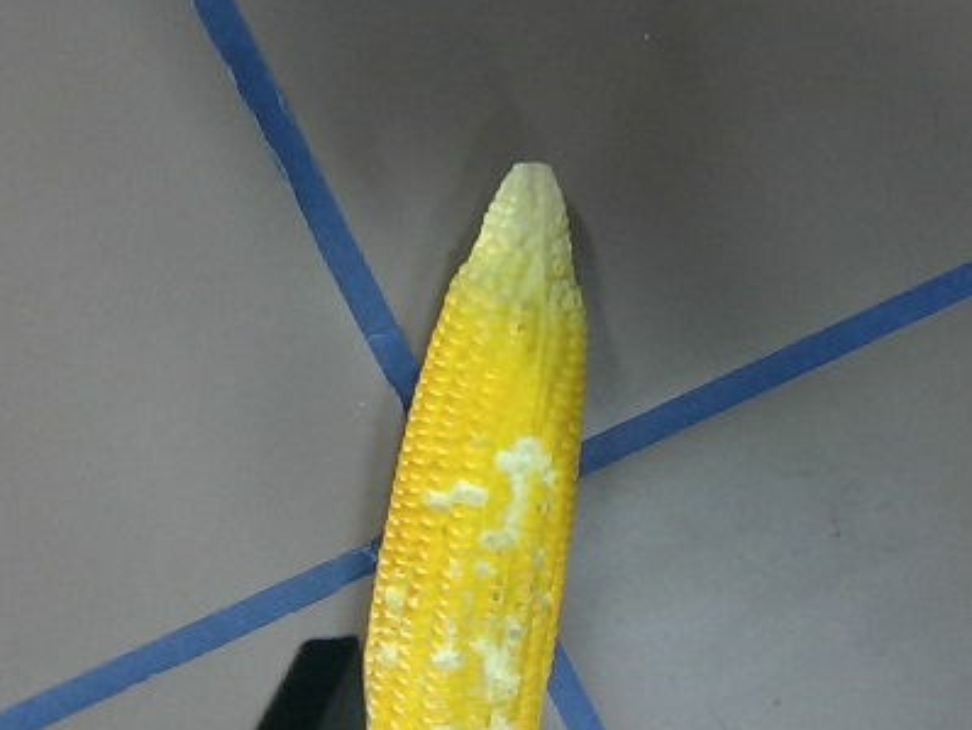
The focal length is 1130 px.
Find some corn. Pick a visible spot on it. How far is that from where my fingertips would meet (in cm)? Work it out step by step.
Where the fingertips would meet: at (700, 657), depth ≈ 16.0 cm
Corn: at (472, 562), depth ≈ 28.3 cm
Ahead = object depth − fingertip depth = 28.3 − 16.0 = 12.3 cm
Right of the fingertips ≈ -4.7 cm
Down from the fingertips ≈ 2.0 cm
Total distance = √(ahead² + right² + down²) = √(12.3² + (-4.7)² + 2.0²) = 13.3 cm
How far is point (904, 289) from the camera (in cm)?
33.2
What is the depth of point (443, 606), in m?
0.285
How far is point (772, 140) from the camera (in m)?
0.321
